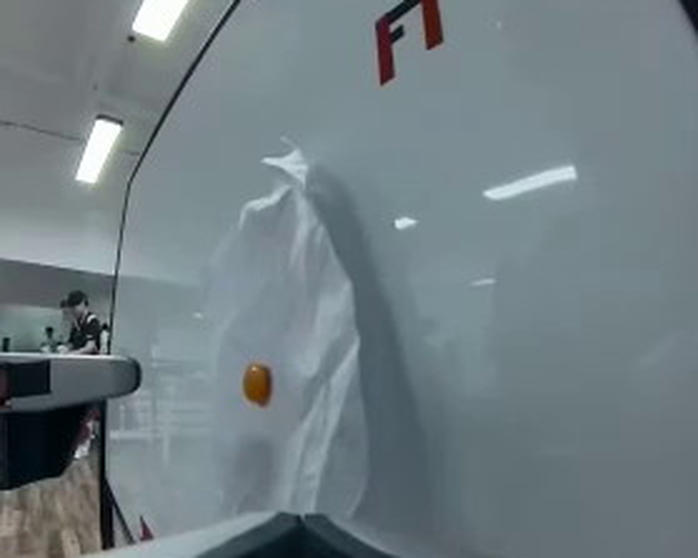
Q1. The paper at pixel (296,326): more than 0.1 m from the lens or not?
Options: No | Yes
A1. Yes

